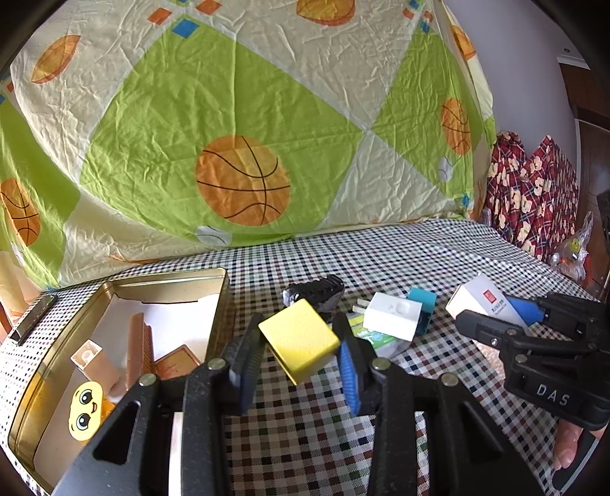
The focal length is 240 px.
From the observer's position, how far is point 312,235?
45.5cm

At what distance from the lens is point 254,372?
0.273 ft

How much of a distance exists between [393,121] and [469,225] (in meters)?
0.307

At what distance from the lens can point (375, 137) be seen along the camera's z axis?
39.2 centimetres

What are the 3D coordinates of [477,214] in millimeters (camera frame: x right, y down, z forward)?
(568, -145, 569)

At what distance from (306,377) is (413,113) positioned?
535mm

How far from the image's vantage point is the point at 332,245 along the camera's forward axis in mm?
427

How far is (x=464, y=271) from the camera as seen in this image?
31.3 cm

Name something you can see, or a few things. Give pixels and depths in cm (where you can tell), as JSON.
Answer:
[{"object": "green-labelled floss box", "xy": [376, 338]}, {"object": "teal block", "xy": [422, 300]}, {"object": "white charger plug", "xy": [393, 316], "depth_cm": 17.9}, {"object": "open gold tin", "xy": [160, 281], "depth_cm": 26.3}, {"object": "peach bottle", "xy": [97, 366]}, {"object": "checked tablecloth", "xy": [381, 252], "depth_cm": 38.7}]

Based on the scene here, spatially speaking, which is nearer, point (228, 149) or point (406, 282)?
point (406, 282)

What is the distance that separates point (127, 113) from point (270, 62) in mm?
249

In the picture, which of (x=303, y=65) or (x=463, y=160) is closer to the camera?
(x=303, y=65)

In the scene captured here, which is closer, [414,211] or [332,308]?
[332,308]

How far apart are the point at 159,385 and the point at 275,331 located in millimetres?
53

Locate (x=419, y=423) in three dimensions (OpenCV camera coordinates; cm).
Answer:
(9.2, 12.4, 12.8)

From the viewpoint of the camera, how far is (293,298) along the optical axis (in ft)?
0.703

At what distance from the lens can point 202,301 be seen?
0.900 feet

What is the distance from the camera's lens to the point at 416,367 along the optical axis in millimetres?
176
